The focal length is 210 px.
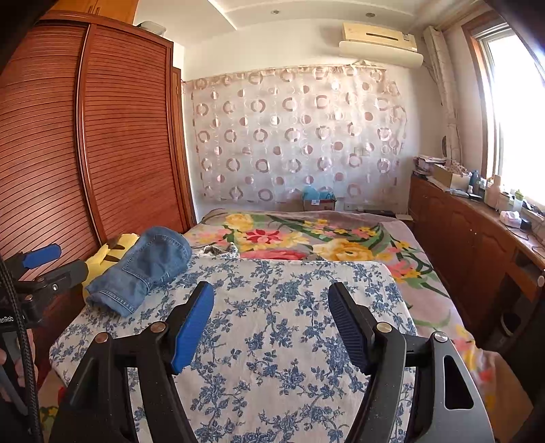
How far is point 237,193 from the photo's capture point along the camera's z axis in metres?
2.32

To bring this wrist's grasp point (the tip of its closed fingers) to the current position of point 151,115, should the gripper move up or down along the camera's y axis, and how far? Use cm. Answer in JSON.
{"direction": "up", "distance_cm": 75.0}

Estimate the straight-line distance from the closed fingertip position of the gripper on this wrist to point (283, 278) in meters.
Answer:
0.39

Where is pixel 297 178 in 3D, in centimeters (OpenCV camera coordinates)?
(27.5, -55.5, 212.9)

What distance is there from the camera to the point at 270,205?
2.29 metres

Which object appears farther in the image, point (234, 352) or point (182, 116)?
point (182, 116)

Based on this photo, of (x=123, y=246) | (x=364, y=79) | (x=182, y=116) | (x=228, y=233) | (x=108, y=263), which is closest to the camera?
(x=108, y=263)

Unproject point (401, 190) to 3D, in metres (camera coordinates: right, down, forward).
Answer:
(1.366, -0.446, 1.896)

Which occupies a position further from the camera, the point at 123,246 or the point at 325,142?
the point at 325,142

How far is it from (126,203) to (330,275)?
3.358 ft

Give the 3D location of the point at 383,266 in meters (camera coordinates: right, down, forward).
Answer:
(0.303, 0.089, 0.510)

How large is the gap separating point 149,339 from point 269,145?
2165 millimetres

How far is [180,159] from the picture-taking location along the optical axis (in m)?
1.36

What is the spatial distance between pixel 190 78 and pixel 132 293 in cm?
246.7

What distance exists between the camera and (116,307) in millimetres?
339

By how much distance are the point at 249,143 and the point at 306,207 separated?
0.88 metres

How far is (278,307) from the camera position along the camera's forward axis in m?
0.42

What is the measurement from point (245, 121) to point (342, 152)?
102.7 centimetres

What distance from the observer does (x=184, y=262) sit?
523mm

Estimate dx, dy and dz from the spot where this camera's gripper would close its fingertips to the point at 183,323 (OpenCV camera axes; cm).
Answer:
(-4.0, 0.4, -4.5)

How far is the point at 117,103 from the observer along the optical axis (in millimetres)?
720

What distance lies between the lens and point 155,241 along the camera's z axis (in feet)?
1.68

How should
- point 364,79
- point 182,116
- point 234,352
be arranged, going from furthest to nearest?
point 182,116 > point 364,79 > point 234,352

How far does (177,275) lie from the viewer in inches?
20.54

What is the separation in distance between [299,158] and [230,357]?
6.603 feet

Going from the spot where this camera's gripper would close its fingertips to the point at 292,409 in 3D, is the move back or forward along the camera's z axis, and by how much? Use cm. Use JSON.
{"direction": "forward", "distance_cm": 8.3}
